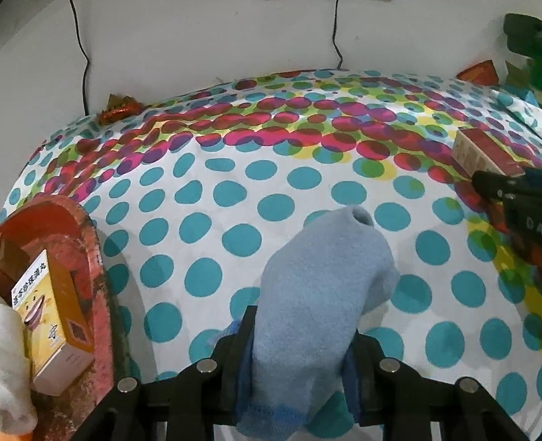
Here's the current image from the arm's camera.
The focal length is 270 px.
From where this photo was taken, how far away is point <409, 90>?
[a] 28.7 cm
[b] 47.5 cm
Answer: a
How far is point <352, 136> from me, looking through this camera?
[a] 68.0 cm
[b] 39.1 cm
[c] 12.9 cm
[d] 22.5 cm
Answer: d
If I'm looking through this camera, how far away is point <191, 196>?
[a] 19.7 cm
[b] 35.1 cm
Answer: a
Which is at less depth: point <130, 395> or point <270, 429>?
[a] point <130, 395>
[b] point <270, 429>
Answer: a
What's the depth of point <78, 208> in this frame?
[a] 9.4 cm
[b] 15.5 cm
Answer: b
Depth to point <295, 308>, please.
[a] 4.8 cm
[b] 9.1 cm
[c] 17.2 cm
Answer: b
